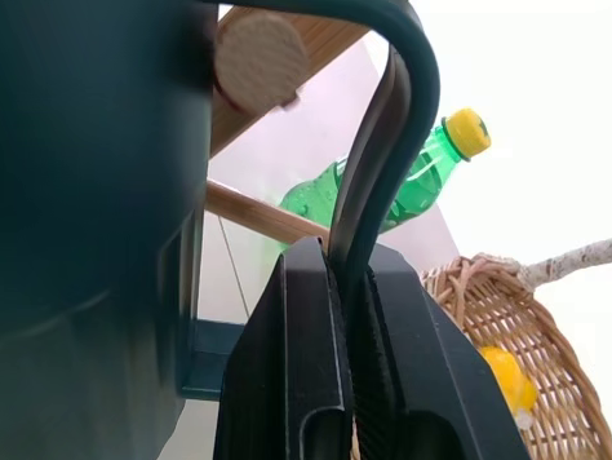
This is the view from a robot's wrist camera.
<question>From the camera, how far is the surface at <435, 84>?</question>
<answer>62 millimeters</answer>
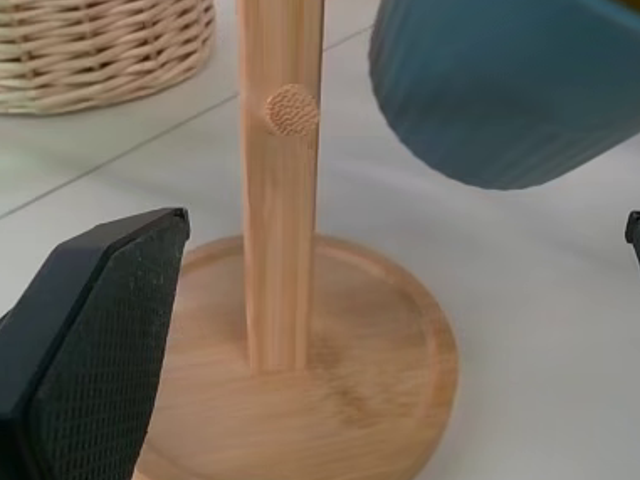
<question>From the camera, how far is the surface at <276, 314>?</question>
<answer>224 millimeters</answer>
